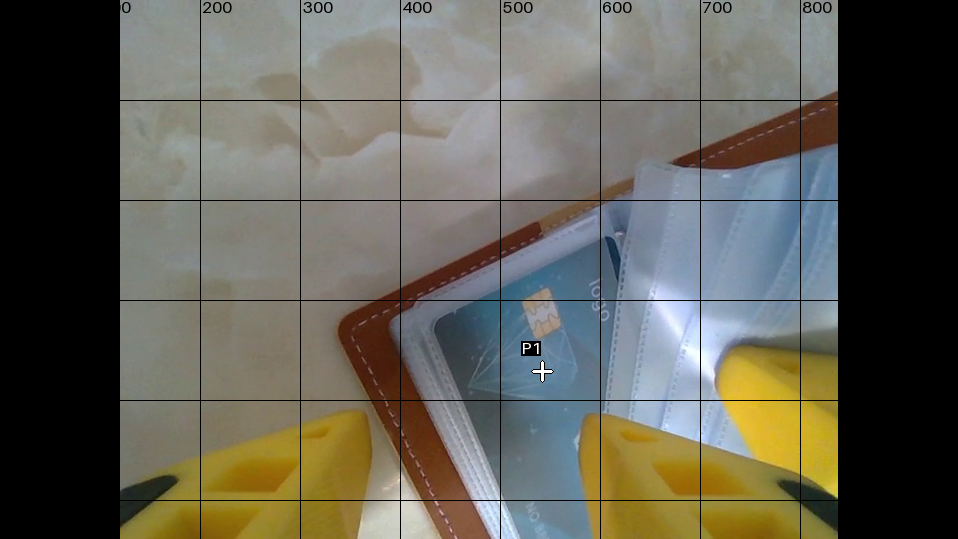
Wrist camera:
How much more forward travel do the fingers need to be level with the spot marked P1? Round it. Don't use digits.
Two centimetres.

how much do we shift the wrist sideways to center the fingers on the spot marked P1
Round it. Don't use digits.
Two centimetres right.

